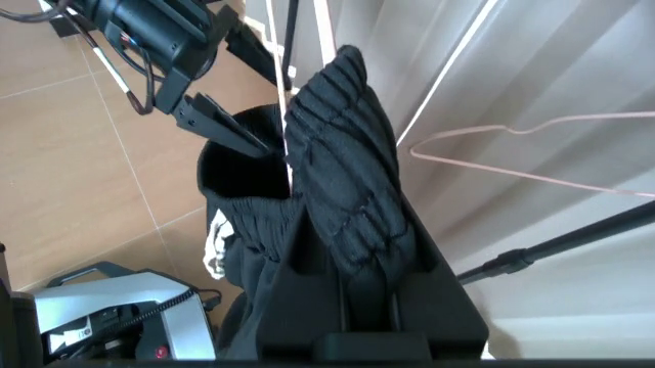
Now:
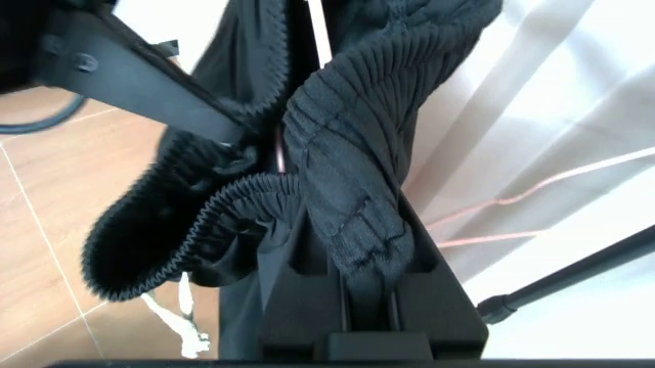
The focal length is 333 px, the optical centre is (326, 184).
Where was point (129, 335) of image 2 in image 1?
[193, 250]
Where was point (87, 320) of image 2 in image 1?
[161, 233]
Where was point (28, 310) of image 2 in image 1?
[117, 218]
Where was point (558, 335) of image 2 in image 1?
[582, 301]
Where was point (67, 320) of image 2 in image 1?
[145, 231]
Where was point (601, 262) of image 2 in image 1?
[614, 225]
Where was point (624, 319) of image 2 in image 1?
[653, 293]
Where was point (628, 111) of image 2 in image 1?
out of view
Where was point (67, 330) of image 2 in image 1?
[145, 239]
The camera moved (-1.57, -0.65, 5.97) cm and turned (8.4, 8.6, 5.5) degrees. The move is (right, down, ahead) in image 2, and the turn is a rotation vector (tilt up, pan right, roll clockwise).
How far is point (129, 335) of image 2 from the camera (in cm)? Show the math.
Match in image 1: (193, 250)
Lens distortion: small
Corrected for the turn = (193, 250) rotated by (-8.4, -8.6, -5.5) degrees = (133, 327)
Shift in y = 327 - 335 = -8 px, too small to triangulate
Depth by eye ~ 103.0 cm
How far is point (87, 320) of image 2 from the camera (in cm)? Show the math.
Match in image 1: (161, 233)
Lens distortion: small
Corrected for the turn = (161, 233) rotated by (-8.4, -8.6, -5.5) degrees = (94, 312)
Shift in y = 312 - 320 = -8 px, too small to triangulate
Depth by eye ~ 102.5 cm
